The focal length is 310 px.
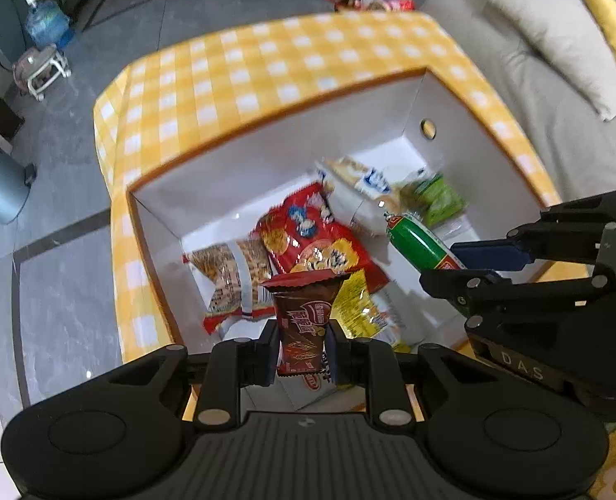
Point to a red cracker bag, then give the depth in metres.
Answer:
[304,234], 0.280 metres

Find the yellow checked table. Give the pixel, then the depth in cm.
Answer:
(263, 60), 40.1 cm

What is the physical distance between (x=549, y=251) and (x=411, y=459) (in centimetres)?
13.3

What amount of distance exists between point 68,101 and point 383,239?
151.4 cm

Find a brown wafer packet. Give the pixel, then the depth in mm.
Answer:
(302, 321), 131 mm

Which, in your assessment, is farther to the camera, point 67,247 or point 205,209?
point 67,247

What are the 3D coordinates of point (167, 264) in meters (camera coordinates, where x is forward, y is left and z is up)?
(0.232, 0.114, -0.011)

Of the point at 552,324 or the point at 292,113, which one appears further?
the point at 292,113

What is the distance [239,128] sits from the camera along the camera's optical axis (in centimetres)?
22.0

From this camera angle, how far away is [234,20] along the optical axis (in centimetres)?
110.0

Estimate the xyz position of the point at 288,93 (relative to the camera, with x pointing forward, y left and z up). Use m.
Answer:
(0.374, 0.025, 0.208)

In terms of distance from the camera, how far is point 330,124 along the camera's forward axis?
0.267 m

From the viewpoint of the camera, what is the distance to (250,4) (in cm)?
115.7

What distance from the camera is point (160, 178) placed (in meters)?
0.217

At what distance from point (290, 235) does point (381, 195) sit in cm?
8.8

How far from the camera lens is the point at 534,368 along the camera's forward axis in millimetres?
73

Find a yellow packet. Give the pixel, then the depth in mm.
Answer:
(360, 304), 260 mm

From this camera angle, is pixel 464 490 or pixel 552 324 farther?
pixel 552 324

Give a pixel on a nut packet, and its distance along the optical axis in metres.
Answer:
(231, 273), 0.239 metres

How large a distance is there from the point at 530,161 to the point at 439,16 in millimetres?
541

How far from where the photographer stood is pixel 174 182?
0.754 feet

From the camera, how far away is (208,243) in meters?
0.308

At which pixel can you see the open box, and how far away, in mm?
(411,101), 290 mm
